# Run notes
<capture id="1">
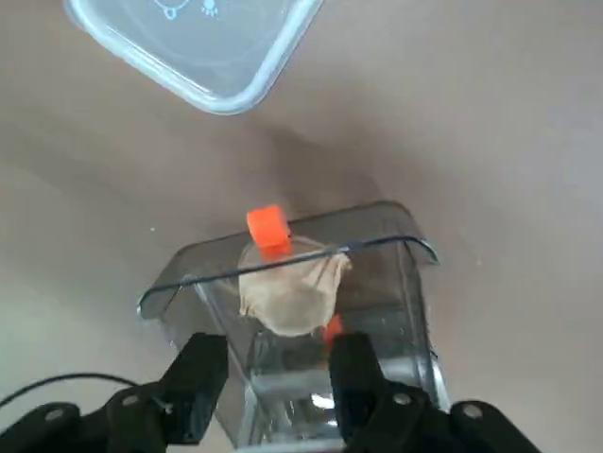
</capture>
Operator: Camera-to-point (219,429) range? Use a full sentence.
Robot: Point (219,429) lies at roughly 35.9 cm from the camera.
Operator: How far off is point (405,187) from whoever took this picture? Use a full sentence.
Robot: The distance between the lens and point (405,187) is 22.8 cm.
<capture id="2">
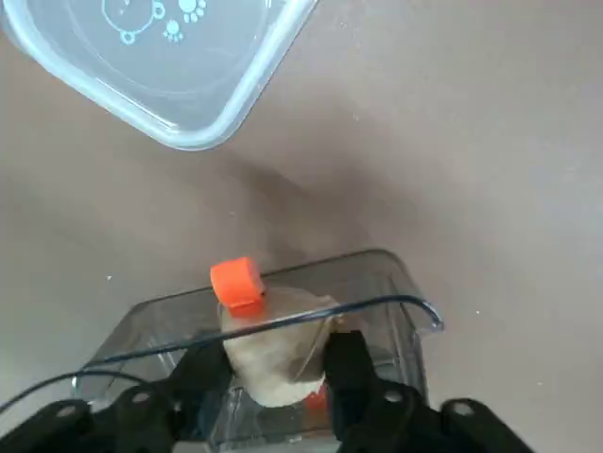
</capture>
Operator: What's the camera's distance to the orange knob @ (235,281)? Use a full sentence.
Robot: The estimated depth of the orange knob @ (235,281) from the camera is 13.5 cm.
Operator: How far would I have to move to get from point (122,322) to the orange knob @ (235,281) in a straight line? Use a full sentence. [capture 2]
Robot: The direct distance between point (122,322) and the orange knob @ (235,281) works out to 13.8 cm.
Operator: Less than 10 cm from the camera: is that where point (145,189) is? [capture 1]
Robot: no
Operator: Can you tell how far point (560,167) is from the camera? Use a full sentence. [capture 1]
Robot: Point (560,167) sits 21.6 cm from the camera.
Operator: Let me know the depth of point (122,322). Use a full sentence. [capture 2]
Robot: The range from the camera to point (122,322) is 23.1 cm.
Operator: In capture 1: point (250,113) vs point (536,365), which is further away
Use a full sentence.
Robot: Looking at point (250,113) and point (536,365), the one further back is point (536,365).
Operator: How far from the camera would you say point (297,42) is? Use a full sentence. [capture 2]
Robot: Point (297,42) lies at roughly 16.8 cm from the camera.
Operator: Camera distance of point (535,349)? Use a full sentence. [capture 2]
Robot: The scene depth at point (535,349) is 23.4 cm.
